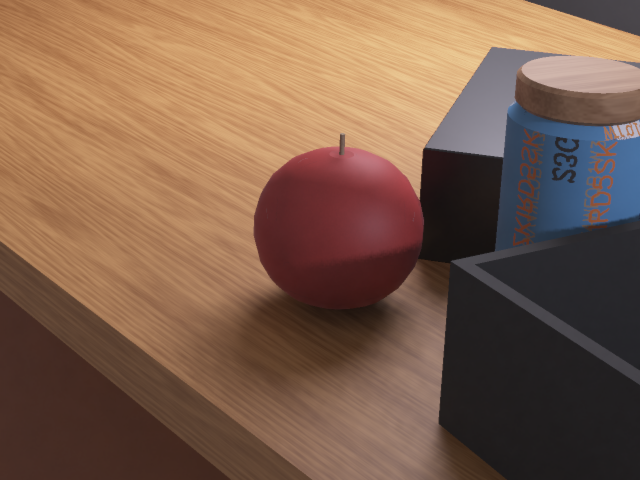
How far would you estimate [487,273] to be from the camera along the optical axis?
0.579m

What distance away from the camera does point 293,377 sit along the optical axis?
65.1cm

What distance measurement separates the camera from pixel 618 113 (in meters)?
0.636

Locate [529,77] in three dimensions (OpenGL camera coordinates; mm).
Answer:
(93, 72, -650)

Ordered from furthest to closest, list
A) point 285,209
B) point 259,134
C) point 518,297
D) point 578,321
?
1. point 259,134
2. point 285,209
3. point 578,321
4. point 518,297

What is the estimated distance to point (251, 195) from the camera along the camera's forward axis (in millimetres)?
849

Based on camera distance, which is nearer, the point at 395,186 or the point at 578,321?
the point at 578,321

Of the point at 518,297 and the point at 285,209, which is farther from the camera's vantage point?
the point at 285,209

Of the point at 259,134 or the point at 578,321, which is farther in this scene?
the point at 259,134

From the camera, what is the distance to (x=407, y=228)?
0.686 m

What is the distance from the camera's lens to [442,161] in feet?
2.458

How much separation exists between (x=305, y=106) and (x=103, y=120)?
0.139m

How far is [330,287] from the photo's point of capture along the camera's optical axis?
682 mm

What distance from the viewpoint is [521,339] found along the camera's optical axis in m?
0.555

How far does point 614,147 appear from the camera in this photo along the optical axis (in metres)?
0.638

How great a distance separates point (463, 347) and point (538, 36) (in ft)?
2.118

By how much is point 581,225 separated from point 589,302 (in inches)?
1.61

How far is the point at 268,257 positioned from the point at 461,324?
13.3cm

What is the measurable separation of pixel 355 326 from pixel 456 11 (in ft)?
2.012

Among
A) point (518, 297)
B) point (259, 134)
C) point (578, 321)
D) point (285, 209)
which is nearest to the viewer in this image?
point (518, 297)

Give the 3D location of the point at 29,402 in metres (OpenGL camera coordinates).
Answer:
(-0.293, -0.164, -1.482)

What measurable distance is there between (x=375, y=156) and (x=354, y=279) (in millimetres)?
63

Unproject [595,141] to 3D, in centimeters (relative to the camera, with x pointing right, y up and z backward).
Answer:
(11.9, 4.3, -63.6)
